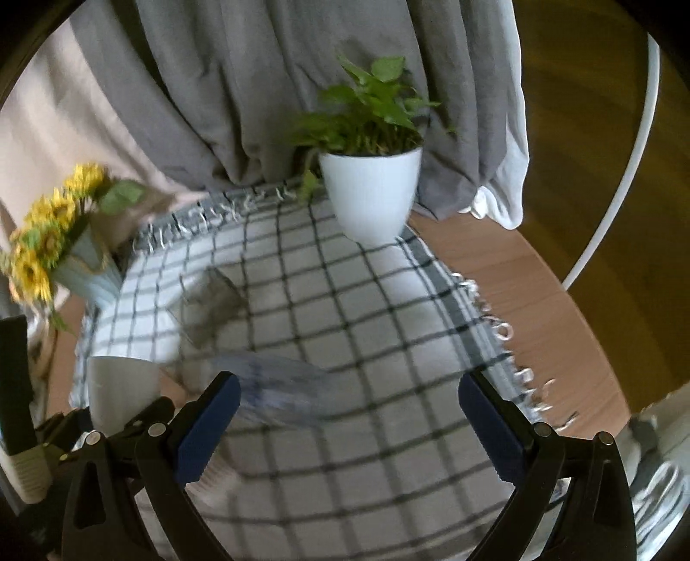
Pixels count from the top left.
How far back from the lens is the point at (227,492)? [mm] 197 millimetres
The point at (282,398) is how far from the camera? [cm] 21.4 centimetres
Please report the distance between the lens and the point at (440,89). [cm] 27.3 centimetres
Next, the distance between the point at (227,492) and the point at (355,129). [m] 0.434 metres
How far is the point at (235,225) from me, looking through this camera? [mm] 457 millimetres
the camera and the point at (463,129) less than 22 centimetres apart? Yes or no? No
